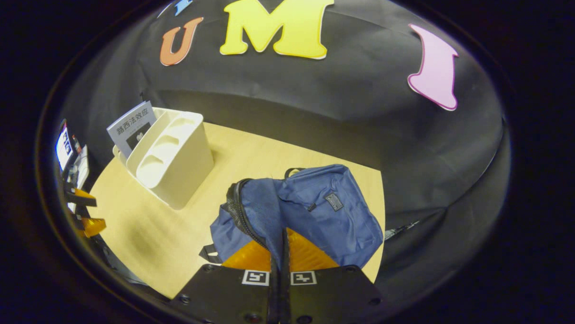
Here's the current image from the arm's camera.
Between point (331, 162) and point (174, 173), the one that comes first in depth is point (174, 173).
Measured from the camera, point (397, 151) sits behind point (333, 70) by 9 cm.
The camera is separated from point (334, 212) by 35 cm.
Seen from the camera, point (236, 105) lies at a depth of 52 cm.
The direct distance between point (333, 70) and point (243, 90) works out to 29 cm.
